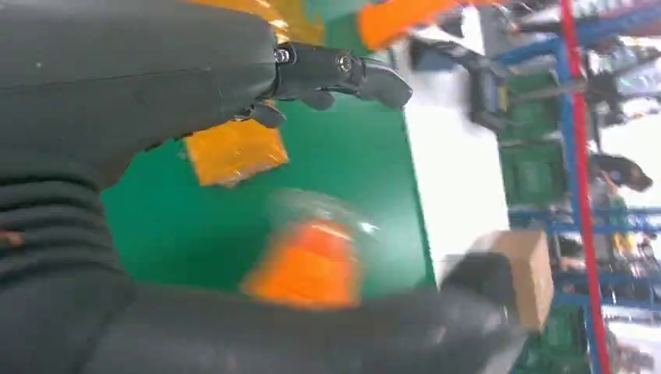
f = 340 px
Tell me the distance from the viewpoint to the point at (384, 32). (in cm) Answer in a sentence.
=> The camera is separated from the point at (384, 32) by 65.8 cm.
